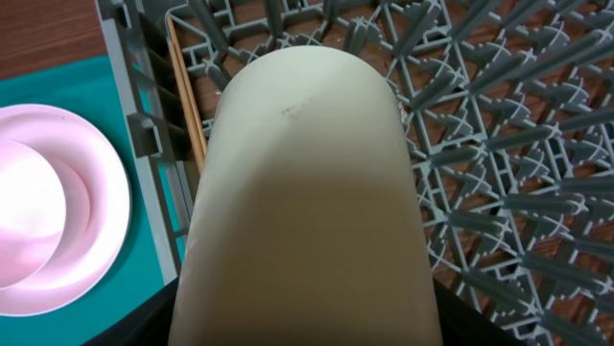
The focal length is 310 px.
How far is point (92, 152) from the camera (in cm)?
27.6
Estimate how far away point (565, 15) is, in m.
0.282
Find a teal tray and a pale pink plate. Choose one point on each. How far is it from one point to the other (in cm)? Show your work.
Teal tray: pixel (73, 86), depth: about 30.2 cm
Pale pink plate: pixel (33, 201), depth: about 28.8 cm
Gap across the image: about 11.4 cm
Depth gap = 30.2 - 28.8 = 1.4 cm
Total distance = sqrt(gap across the image^2 + depth gap^2) = sqrt(11.4^2 + 1.4^2) = 11.5 cm
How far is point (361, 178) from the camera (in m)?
0.070
